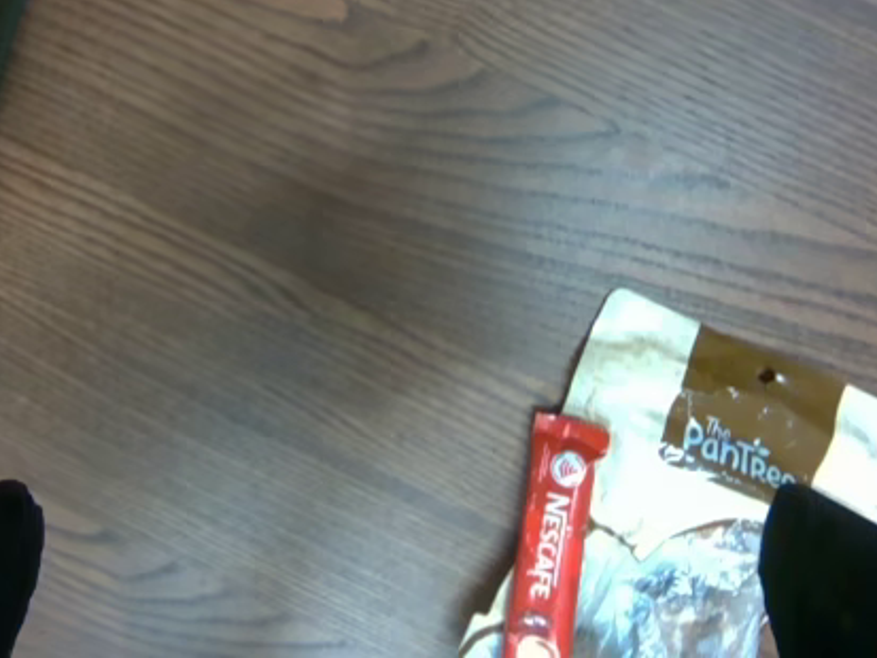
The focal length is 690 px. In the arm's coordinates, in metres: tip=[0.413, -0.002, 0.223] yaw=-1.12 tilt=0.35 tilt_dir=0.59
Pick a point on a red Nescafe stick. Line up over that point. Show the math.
Red Nescafe stick: at (568, 438)
Where the gripper would land: (417, 297)
Error right in the image ~ 0.068 m
Error up in the image ~ -0.060 m
Image right, in the arm's axes = (cos(yaw), sin(yaw)) = (cos(-1.12), sin(-1.12)) = (0.436, -0.900)
Image up, in the arm's axes = (-sin(yaw), cos(yaw)) = (0.900, 0.436)
Move = error right * image right + error up * image up = 0.068 * (0.436, -0.900) + (-0.060) * (0.900, 0.436) = (-0.024, -0.087) m
New position = tip + move = (0.413, -0.002) + (-0.024, -0.087) = (0.389, -0.089) m
Distance to move = sqrt((-0.024)**2 + (-0.087)**2) = 0.090 m
Already lined up (within 0.02 m)? 0.090 >= 0.02, so no
